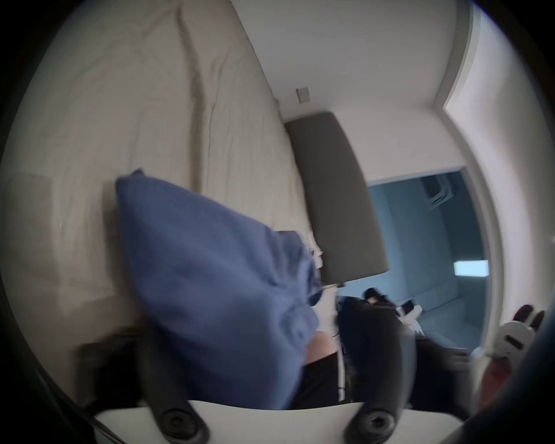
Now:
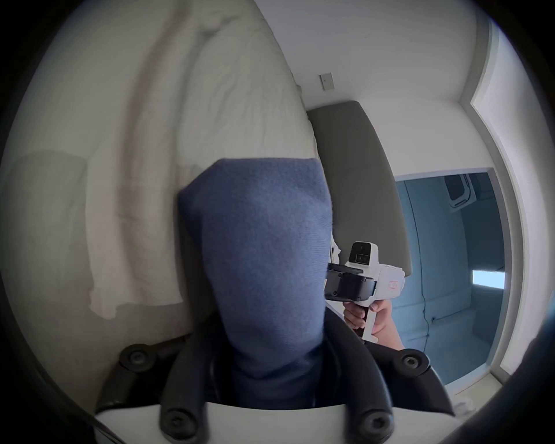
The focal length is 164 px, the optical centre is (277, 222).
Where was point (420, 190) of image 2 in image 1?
[398, 192]
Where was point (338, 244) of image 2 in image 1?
[320, 247]
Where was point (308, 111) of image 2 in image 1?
[285, 123]
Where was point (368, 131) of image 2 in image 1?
[343, 141]
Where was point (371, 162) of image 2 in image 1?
[345, 170]
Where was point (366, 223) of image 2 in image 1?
[342, 227]
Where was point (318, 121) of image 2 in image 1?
[295, 132]
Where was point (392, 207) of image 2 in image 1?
[366, 211]
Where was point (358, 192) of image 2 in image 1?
[334, 199]
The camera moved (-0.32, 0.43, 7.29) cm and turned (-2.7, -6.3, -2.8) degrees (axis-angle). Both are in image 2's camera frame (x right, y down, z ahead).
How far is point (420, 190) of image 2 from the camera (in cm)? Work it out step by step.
Same point in image 1: (398, 192)
Lens distortion: too large to triangulate
Depth ≈ 365.1 cm
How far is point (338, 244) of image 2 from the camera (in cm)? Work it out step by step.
Same point in image 1: (320, 247)
Lens distortion: small
Corrected for the turn = (320, 247) rotated by (2.7, 6.3, 2.8) degrees = (338, 242)
Shift in y = 242 - 244 = -2 px, too small to triangulate
Depth ≈ 96.0 cm
